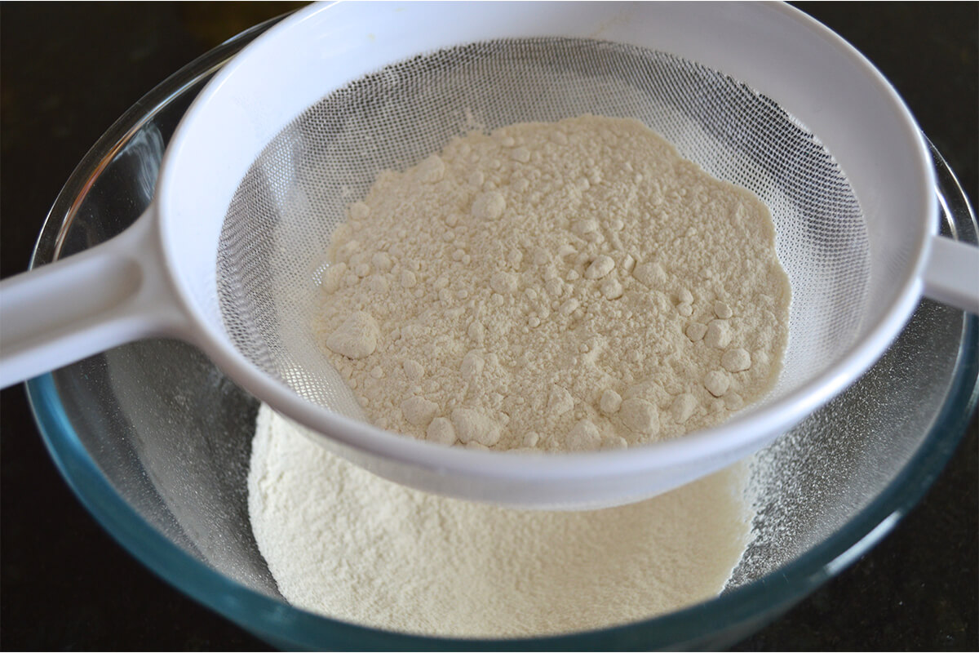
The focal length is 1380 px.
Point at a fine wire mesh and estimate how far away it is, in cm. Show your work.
Pixel: (506, 96)
Edges: (232, 204), (839, 175)
Size in pixels = sqrt((839 - 232)**2 + (204 - 175)**2) = 608 px
Real size ~ 15.0 cm
Distance from the camera = focal length * real size / size in pixels = 1380 * 15.0 / 608 = 34.0 cm
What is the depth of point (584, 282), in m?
0.316
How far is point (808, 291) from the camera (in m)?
0.320
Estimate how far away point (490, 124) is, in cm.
35.8
